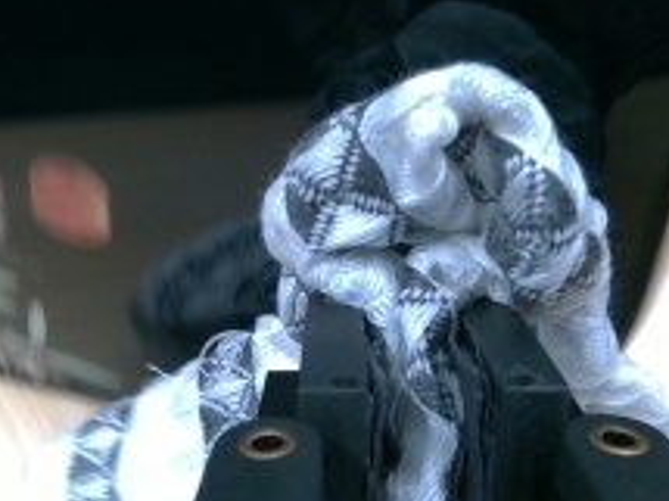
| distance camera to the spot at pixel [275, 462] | 0.065 m. |
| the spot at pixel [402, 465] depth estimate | 0.083 m. |
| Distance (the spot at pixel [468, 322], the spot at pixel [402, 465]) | 0.020 m. |
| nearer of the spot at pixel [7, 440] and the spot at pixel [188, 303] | The spot at pixel [188, 303]. |
